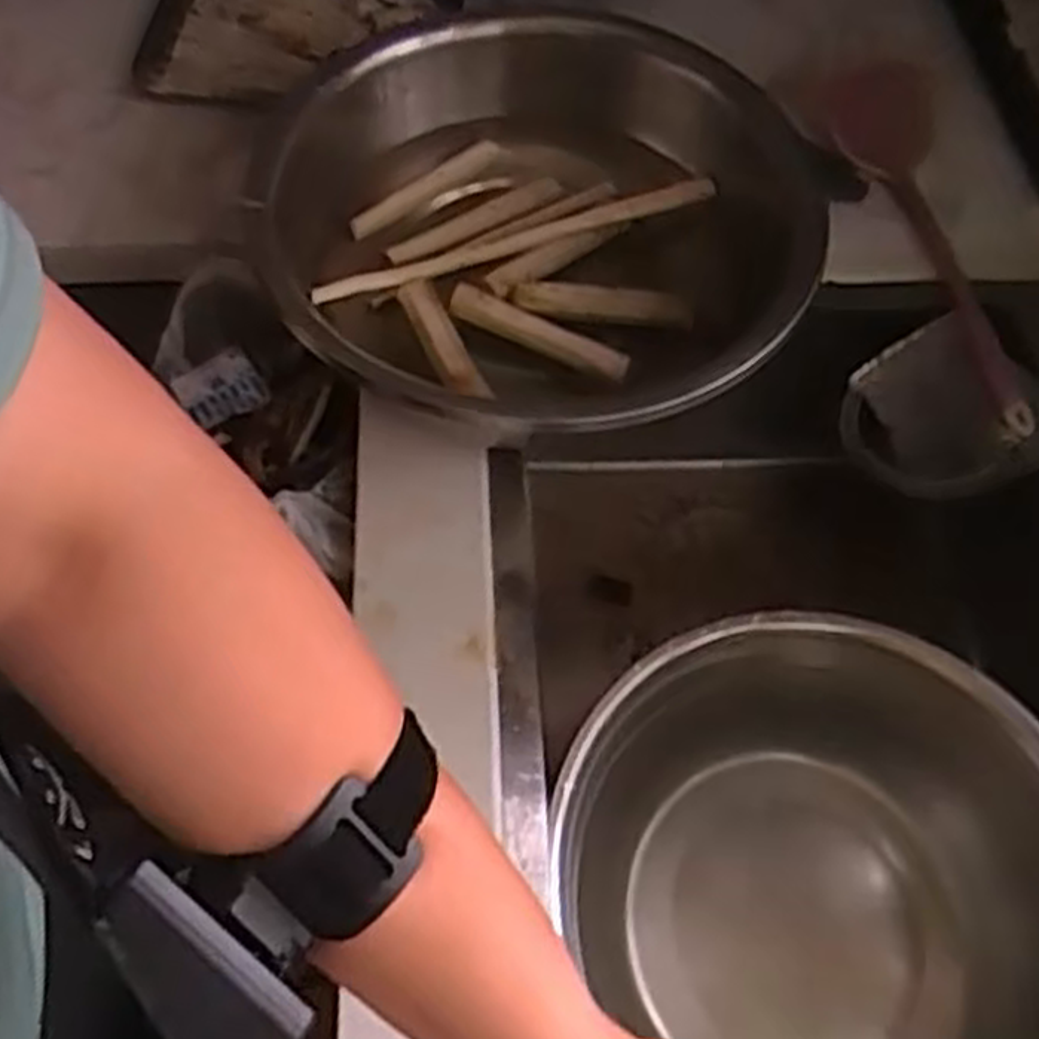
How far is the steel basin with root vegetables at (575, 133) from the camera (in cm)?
72.4
